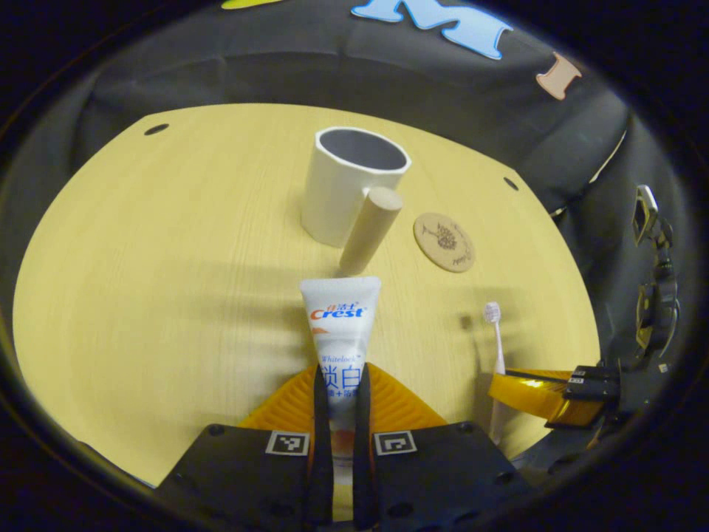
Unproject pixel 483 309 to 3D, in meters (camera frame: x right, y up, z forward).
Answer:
(0.147, -0.054, 0.236)

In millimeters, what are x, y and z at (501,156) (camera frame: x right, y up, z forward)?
(475, 399, 573)

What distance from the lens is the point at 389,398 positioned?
101 millimetres

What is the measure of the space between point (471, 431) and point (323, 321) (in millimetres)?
98

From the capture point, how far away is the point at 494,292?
25.5 cm

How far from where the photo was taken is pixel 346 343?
0.12m

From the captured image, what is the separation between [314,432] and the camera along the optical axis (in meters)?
0.07

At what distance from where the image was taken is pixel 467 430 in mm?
63

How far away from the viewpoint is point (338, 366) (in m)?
0.12

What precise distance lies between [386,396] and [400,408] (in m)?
0.01

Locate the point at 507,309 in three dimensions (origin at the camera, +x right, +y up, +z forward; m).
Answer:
(0.192, -0.061, 0.247)

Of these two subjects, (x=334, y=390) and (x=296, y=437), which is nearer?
(x=296, y=437)

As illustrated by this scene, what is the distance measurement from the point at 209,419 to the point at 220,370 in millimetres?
46

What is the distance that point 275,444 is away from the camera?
0.06 metres

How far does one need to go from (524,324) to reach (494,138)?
614 millimetres

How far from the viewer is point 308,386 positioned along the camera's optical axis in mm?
112

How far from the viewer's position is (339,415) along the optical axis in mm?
104
